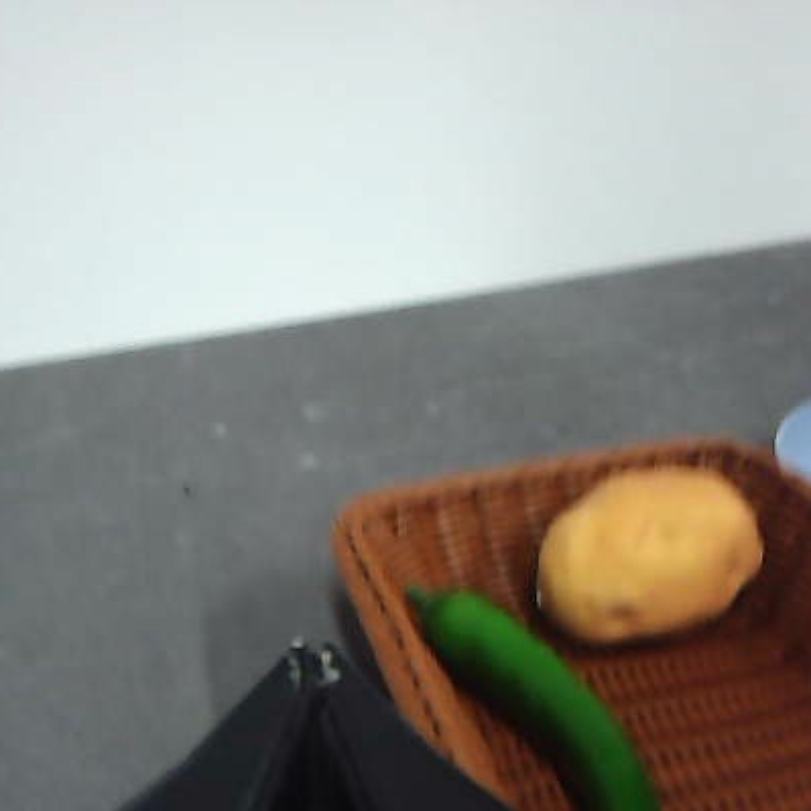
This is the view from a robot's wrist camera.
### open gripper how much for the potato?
I'd put it at 8.6 cm.

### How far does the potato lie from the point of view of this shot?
That's 33.9 cm.

